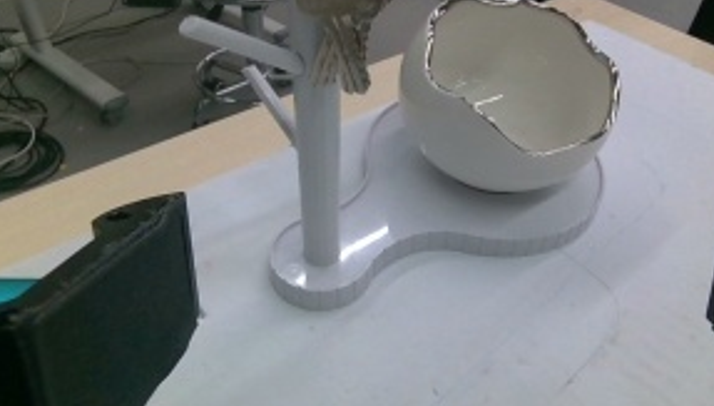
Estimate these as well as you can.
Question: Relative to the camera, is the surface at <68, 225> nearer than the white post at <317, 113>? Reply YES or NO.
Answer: NO

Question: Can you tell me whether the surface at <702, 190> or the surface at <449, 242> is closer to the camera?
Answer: the surface at <449, 242>

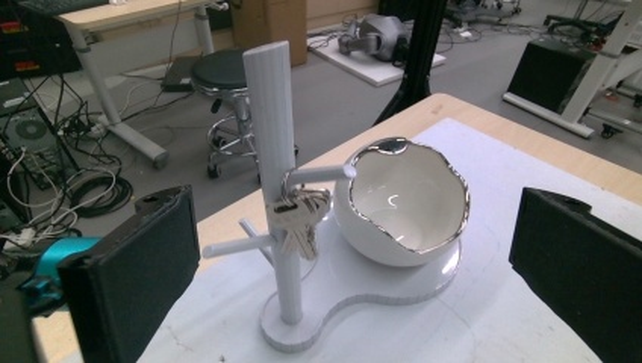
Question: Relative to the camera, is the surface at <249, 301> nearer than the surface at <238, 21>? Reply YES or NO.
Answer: YES

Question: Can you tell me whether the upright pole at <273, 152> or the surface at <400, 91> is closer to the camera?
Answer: the upright pole at <273, 152>

